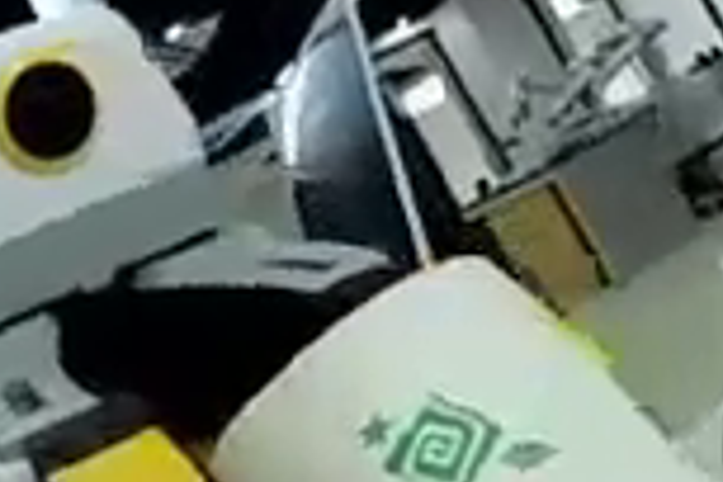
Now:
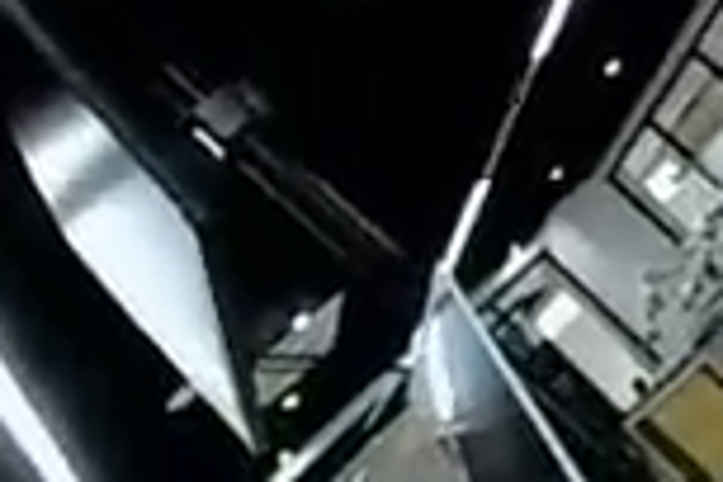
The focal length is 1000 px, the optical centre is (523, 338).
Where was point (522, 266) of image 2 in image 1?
[403, 39]
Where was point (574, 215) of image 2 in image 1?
[470, 4]
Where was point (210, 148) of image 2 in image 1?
out of view
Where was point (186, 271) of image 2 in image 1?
out of view
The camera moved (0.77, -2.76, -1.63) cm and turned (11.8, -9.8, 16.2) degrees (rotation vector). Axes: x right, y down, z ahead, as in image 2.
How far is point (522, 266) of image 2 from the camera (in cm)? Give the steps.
In image 1: (403, 39)
Lens distortion: too large to triangulate
Estimated depth ≈ 547.8 cm
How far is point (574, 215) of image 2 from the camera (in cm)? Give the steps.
In image 1: (470, 4)
Lens distortion: too large to triangulate
Estimated depth ≈ 540.9 cm
